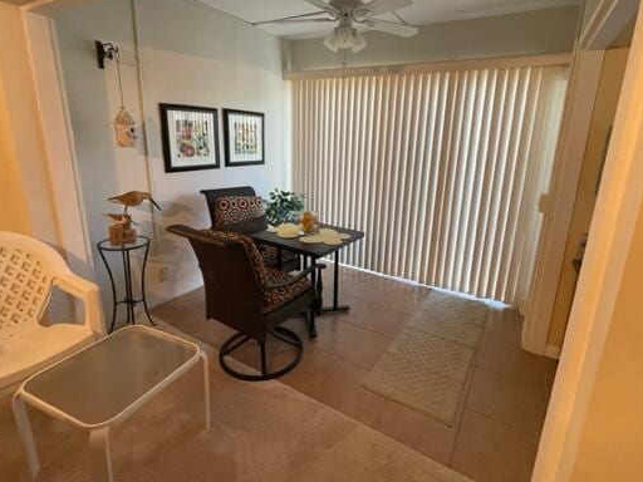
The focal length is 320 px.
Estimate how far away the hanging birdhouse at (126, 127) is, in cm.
236.5
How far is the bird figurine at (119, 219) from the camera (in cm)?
222.9
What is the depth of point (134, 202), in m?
2.22
